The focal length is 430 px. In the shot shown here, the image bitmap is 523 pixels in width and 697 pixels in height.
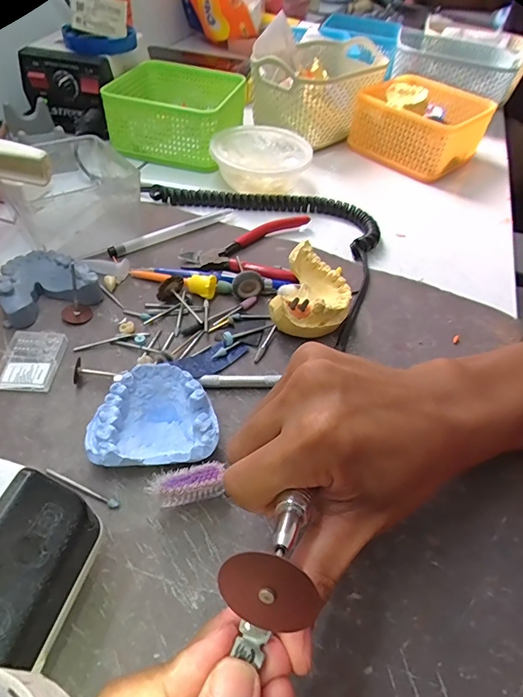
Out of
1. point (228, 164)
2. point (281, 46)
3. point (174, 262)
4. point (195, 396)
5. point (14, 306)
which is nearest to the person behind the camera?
point (195, 396)

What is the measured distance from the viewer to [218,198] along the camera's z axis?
43.2cm

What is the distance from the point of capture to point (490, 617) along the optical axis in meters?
0.210

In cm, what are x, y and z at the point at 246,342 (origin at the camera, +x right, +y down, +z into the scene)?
(-1.1, -0.4, 31.2)

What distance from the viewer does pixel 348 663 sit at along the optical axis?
7.60 inches

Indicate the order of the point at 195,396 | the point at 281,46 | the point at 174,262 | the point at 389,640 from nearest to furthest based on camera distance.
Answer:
the point at 389,640
the point at 195,396
the point at 174,262
the point at 281,46

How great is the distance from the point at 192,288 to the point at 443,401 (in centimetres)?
20.5

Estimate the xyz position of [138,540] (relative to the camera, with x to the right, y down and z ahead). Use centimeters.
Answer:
(-6.2, 9.7, 22.0)

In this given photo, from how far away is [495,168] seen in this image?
0.606 m

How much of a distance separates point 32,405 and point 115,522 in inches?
3.78

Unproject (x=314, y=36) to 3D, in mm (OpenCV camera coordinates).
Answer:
(76, -449, 623)

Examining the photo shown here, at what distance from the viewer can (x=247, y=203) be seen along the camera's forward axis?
43.6 centimetres

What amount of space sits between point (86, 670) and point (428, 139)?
0.539 meters

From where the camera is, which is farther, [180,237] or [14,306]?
[180,237]

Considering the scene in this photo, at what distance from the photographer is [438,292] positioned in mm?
375

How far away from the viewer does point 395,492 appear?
0.177 m

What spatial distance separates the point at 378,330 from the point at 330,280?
0.179 ft

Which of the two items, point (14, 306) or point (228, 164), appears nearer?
point (14, 306)

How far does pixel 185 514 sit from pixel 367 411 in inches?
4.64

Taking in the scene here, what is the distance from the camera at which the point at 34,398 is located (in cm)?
27.1

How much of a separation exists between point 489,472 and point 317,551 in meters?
0.153

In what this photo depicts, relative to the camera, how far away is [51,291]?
1.069 ft

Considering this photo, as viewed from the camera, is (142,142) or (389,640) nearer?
(389,640)
